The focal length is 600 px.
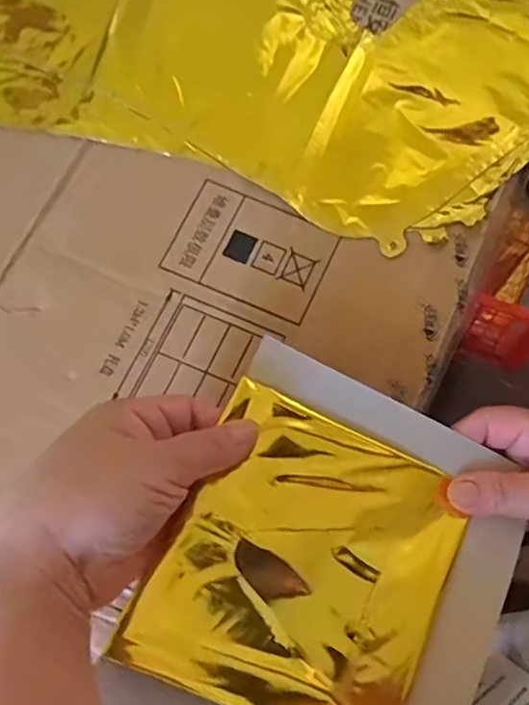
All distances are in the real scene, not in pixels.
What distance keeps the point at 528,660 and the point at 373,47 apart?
1.308 feet

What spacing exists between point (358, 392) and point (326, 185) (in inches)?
5.77

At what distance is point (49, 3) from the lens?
1.514ft

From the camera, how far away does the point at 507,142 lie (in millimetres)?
386

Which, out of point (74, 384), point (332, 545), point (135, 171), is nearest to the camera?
point (332, 545)

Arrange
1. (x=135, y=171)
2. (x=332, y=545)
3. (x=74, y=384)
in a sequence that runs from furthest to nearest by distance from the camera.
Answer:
1. (x=135, y=171)
2. (x=74, y=384)
3. (x=332, y=545)

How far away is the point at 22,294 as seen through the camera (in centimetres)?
37.4

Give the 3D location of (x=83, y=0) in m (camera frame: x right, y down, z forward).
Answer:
(-0.113, -0.226, 0.456)

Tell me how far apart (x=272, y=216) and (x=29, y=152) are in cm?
15.2

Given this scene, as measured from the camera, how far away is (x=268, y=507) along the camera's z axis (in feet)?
0.92

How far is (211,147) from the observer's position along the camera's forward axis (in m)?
0.40

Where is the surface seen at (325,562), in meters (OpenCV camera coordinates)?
(0.030, 0.103, 0.276)

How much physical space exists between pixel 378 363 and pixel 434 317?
0.04 metres

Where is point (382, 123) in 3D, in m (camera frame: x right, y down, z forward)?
(0.079, -0.143, 0.400)

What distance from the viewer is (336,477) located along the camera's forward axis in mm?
290

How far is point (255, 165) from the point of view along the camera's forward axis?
0.39m

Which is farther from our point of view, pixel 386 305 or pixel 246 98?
pixel 246 98

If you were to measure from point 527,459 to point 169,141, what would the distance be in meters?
0.29

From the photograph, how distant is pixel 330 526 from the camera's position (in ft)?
0.93

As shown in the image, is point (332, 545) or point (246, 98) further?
point (246, 98)

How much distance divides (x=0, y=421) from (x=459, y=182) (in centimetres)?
30.1

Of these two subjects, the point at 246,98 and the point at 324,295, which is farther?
the point at 246,98

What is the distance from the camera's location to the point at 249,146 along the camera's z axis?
0.40 m
